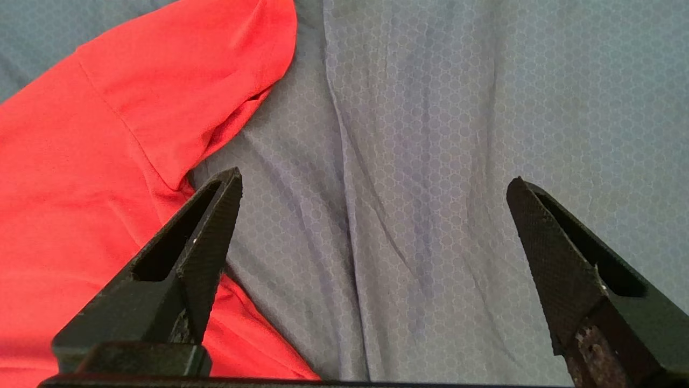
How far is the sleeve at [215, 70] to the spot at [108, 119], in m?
Roughly 0.080 m
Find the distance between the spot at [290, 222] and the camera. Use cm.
Roughly 23.2 cm
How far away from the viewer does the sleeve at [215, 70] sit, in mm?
Roughly 226 mm
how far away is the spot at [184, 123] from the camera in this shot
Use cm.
Roughly 22.3 cm
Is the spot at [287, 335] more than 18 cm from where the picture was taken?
Yes
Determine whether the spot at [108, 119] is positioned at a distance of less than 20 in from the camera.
Yes
